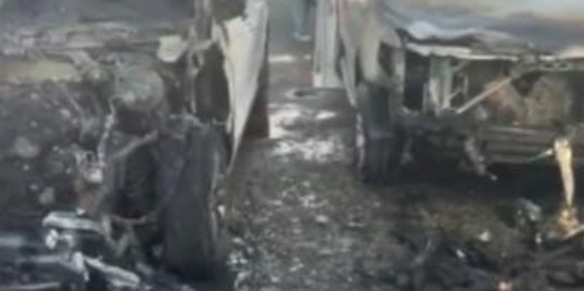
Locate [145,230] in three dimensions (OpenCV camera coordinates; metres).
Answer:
(-0.71, 0.41, 4.86)

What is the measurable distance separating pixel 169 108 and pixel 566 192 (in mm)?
2167

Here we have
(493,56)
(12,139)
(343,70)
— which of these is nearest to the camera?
(12,139)

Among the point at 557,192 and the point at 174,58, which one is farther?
the point at 557,192

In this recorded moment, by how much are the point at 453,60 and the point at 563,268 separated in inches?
53.5

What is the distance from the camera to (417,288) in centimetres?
499

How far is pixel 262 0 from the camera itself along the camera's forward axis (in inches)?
331

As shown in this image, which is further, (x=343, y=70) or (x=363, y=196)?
(x=343, y=70)

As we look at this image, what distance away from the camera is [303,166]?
7380mm

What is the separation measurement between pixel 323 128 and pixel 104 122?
3.96 m

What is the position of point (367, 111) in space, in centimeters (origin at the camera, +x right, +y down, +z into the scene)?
(48, -22, 648)

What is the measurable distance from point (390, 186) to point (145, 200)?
7.36ft

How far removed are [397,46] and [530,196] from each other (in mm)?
1322

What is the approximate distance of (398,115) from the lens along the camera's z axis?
5982 mm

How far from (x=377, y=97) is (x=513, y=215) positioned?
1.15m

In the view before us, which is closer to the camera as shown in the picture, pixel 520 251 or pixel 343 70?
pixel 520 251

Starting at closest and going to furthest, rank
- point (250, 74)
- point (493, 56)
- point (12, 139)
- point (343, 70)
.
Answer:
point (12, 139) < point (493, 56) < point (250, 74) < point (343, 70)

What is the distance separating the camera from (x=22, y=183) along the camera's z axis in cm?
466

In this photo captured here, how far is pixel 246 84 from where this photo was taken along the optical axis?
673 centimetres

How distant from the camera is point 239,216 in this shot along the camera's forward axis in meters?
6.20

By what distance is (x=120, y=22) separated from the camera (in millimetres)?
6030

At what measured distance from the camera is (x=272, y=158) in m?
7.62

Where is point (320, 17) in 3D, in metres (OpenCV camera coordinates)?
(0.30, -1.33, 10.53)
